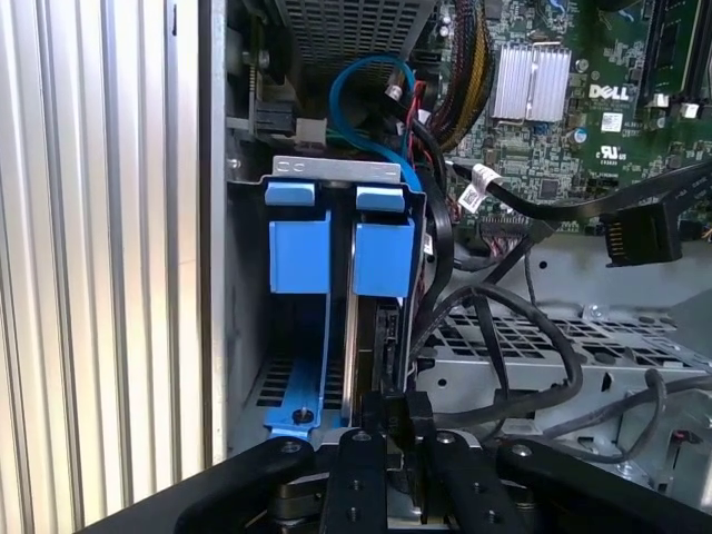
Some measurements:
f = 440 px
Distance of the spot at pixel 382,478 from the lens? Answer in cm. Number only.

9.6

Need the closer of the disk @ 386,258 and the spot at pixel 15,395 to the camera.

disk @ 386,258

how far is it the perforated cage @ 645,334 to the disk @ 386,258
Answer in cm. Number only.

22.8

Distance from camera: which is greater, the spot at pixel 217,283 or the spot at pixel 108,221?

spot at pixel 108,221

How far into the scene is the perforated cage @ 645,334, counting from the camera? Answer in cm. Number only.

28.8

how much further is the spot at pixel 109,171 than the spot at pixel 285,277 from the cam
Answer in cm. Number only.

14.0

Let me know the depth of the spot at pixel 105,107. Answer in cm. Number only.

28.9

